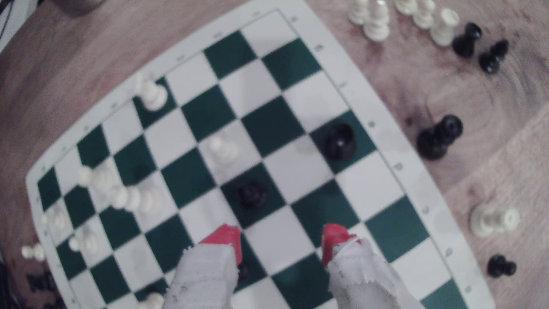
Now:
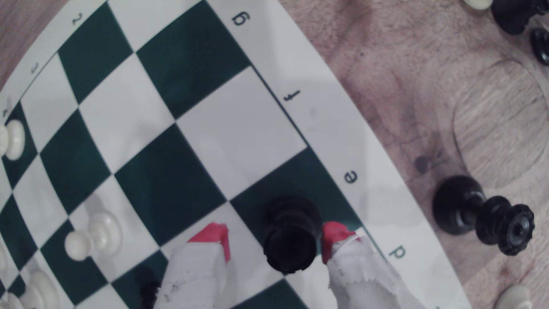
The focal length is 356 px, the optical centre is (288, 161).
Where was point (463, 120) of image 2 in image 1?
[432, 100]
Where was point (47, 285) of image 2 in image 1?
[162, 193]
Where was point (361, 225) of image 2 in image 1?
[377, 150]
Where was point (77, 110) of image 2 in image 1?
[218, 84]
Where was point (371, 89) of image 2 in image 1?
[382, 84]
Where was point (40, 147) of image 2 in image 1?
[183, 103]
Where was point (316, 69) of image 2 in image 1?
[355, 74]
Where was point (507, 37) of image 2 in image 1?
[461, 58]
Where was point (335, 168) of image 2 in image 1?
[363, 119]
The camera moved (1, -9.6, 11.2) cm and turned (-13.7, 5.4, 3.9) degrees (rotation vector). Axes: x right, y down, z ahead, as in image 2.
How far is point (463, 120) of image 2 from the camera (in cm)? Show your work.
Same point in image 1: (432, 100)
Lens distortion: too large to triangulate
Estimated depth ≈ 13.0 cm
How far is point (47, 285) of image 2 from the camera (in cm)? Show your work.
Same point in image 1: (162, 193)
Lens distortion: too large to triangulate
Estimated depth ≈ 13.3 cm
